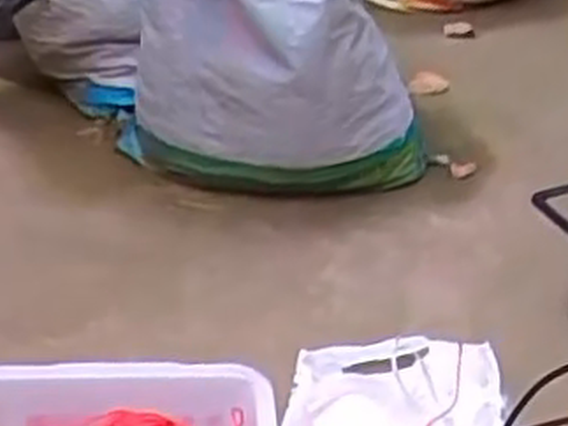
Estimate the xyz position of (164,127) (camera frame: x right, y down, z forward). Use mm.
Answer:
(-168, -120, 1383)

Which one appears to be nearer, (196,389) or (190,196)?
(196,389)

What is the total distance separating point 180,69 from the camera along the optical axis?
130.9 centimetres

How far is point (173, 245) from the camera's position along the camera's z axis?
132.7 cm

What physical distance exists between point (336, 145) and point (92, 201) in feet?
1.178

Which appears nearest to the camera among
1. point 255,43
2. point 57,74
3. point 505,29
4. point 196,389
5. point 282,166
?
point 196,389

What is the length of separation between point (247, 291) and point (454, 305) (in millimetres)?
263

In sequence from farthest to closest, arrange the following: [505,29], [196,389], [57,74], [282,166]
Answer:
[505,29] > [57,74] > [282,166] > [196,389]

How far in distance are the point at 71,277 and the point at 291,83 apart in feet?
1.227

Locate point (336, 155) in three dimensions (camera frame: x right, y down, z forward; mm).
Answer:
(73, -80, 1384)

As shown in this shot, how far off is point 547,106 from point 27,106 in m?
0.878

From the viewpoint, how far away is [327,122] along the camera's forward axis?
1.329 m

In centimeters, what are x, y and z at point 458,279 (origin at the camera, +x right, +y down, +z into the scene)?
(22.5, 8.5, 129.6)

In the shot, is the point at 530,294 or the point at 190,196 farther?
the point at 190,196

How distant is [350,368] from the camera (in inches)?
43.06

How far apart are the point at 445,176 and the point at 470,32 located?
1.742 feet

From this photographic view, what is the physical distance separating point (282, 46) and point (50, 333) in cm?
45.5

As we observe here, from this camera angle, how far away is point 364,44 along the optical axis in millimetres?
1325

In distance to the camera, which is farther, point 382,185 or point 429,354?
point 382,185

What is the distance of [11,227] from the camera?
130.8 cm

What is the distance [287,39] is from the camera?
123.7 cm

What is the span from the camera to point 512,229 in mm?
1393

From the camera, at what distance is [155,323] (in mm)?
1214
